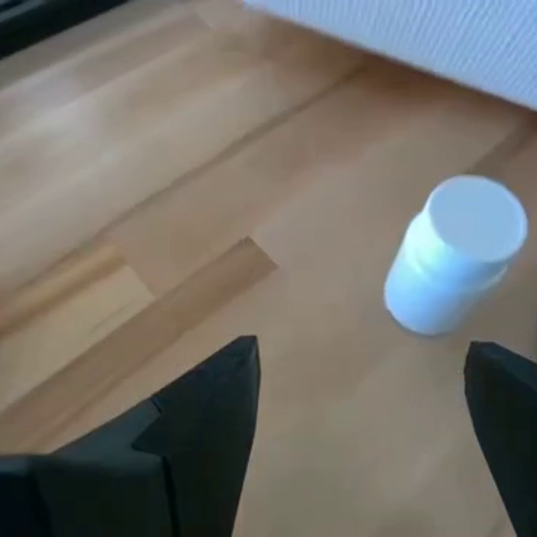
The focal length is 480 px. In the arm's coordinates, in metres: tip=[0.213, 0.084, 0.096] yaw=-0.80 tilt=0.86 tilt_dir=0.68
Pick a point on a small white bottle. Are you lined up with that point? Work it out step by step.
Small white bottle: pixel (466, 236)
Spot straight below the gripper: (316, 439)
Offset right in the image ≈ 0.042 m
Offset up in the image ≈ 0.053 m
Image right, in the arm's axes = (cos(yaw), sin(yaw)) = (cos(-0.80), sin(-0.80)) = (0.697, -0.717)
Image up, in the arm's axes = (-sin(yaw), cos(yaw)) = (0.717, 0.697)
Move = offset right × image right + offset up × image up = 0.042 × (0.697, -0.717) + 0.053 × (0.717, 0.697) = (0.067, 0.007) m
Target = tip + move = (0.213, 0.084) + (0.067, 0.007) = (0.280, 0.091) m
Length of the move = √(0.067² + 0.007²) = 0.067 m
Lined up (within 0.02 m)? 0.067 ≥ 0.02, so no
